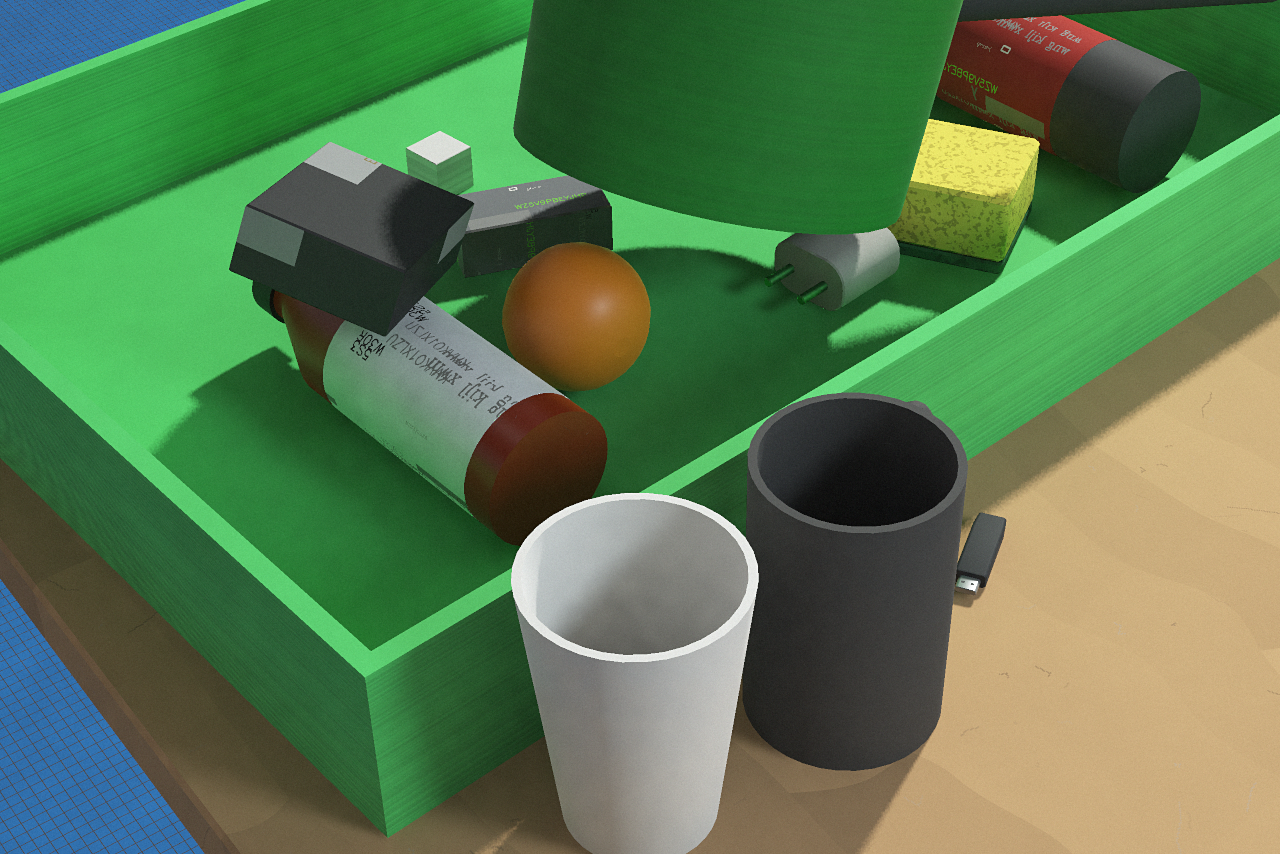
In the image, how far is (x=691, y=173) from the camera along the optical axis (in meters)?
0.776

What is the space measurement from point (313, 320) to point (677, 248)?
0.634ft

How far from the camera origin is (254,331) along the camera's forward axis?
889mm

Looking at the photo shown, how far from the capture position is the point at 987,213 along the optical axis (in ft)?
2.939

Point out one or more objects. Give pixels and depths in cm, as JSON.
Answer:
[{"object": "cup", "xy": [646, 709], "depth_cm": 60.6}, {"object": "box", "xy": [351, 237], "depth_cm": 77.5}]

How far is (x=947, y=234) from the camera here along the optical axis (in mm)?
910

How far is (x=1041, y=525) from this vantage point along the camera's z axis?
78.8 cm

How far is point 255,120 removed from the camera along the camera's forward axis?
1.001 meters

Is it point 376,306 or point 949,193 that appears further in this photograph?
point 949,193

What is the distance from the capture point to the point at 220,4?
3.118m

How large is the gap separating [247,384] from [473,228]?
0.402 feet

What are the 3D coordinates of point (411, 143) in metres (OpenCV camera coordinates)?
(-0.112, -0.139, 1.008)

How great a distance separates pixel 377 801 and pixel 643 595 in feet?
0.357

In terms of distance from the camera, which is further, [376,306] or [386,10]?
[386,10]

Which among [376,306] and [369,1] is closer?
[376,306]

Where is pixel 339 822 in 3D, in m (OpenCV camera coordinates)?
(-0.099, 0.131, 0.680)

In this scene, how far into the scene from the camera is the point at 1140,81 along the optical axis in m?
0.929

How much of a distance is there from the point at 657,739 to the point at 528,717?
0.090 meters
